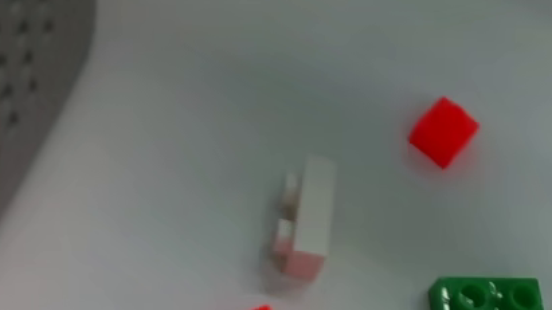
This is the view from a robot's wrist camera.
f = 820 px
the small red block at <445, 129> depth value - 10.2 inches.
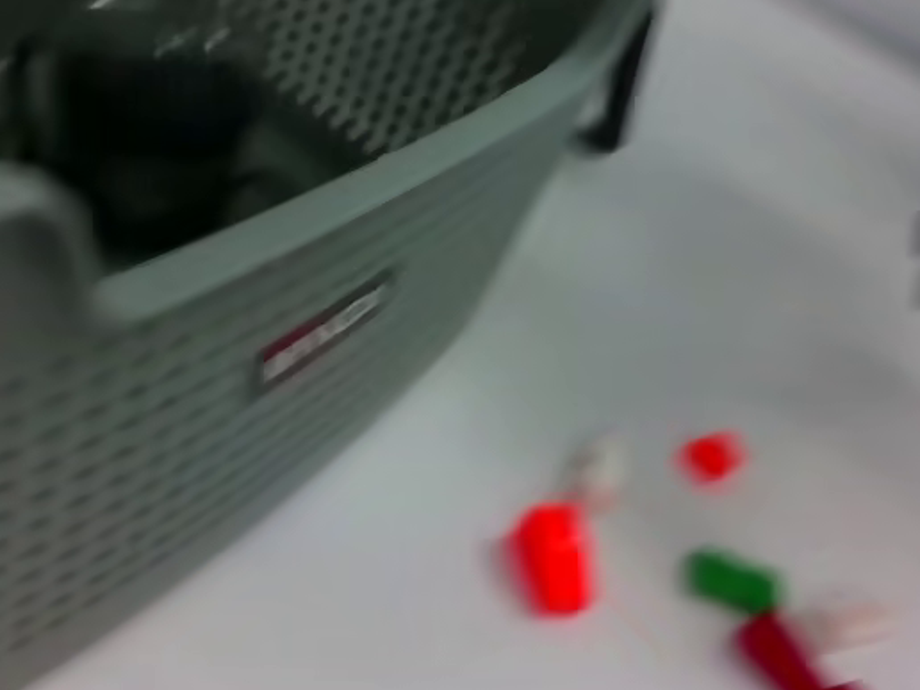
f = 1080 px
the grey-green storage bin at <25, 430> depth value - 7.9 inches.
